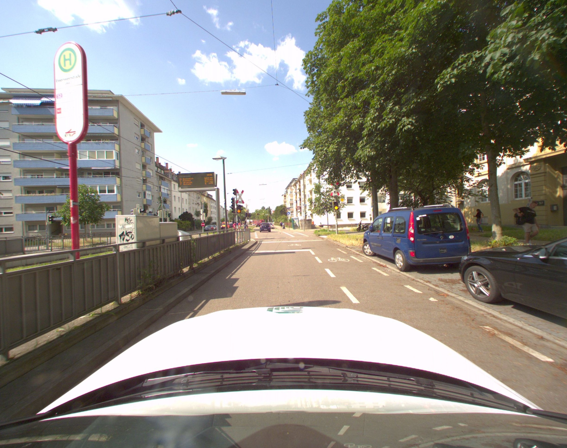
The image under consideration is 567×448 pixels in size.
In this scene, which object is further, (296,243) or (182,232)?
(296,243)

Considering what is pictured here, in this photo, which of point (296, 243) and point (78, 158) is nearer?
point (78, 158)

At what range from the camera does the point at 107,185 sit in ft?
116

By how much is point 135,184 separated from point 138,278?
148 feet

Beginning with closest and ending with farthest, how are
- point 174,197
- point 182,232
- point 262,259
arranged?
point 182,232 < point 262,259 < point 174,197

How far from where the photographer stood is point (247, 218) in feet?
120

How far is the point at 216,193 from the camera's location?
32.1 ft

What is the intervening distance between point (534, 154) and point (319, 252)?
65.3 feet

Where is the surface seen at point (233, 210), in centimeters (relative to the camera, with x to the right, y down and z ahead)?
(-436, -120, 1964)

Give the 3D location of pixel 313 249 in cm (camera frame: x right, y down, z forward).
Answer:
(153, 130, 1150)

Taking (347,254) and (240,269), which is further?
(347,254)

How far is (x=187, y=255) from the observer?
6.12 meters

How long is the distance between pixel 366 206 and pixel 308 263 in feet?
122

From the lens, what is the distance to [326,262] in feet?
26.2

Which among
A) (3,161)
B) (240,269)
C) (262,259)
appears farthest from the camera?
(3,161)

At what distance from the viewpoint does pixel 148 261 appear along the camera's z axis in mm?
4344

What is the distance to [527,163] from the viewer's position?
1829 cm

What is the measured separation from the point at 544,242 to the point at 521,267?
452 mm

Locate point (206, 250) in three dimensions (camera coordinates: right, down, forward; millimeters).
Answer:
(-2600, 898, 7586)

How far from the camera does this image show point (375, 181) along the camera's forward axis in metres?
17.7

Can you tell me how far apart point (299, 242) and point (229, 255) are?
6.97 meters

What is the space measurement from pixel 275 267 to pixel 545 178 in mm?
22369

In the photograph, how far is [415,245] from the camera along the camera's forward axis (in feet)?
19.7
